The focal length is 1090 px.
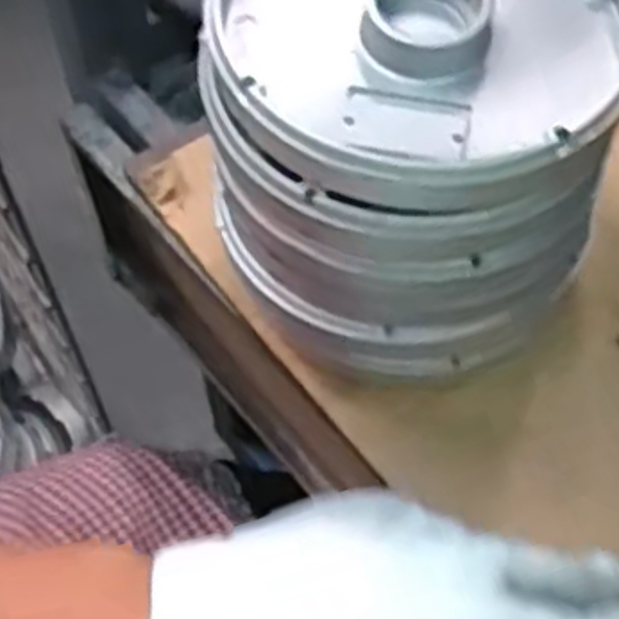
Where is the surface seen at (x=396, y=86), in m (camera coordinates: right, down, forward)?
(0.028, -0.072, 0.355)

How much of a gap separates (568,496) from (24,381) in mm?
651

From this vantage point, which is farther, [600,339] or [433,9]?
[600,339]

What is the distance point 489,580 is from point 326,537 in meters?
0.055

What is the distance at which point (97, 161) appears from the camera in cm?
64.7

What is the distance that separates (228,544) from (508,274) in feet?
0.427

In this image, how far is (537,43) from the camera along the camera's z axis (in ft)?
1.201

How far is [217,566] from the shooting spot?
35.0 cm

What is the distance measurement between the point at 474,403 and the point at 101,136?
0.321m

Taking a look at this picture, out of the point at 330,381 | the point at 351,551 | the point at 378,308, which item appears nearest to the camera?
the point at 351,551

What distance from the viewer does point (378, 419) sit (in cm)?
42.8

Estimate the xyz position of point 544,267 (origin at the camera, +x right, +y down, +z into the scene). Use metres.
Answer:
(0.083, -0.015, 0.381)

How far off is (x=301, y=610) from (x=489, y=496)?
0.115 metres

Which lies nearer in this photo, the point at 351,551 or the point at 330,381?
the point at 351,551

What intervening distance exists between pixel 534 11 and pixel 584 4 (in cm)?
1.7

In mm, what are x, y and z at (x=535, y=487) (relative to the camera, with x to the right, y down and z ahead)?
(88, 69, 416)

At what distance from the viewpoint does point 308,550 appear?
13.65 inches

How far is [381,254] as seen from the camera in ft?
1.147

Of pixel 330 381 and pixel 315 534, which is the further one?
pixel 330 381

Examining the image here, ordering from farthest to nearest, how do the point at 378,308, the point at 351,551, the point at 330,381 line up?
1. the point at 330,381
2. the point at 378,308
3. the point at 351,551

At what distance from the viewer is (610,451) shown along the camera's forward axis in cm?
42.4

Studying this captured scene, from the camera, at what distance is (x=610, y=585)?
349 mm

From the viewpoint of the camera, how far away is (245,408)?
2.340 ft
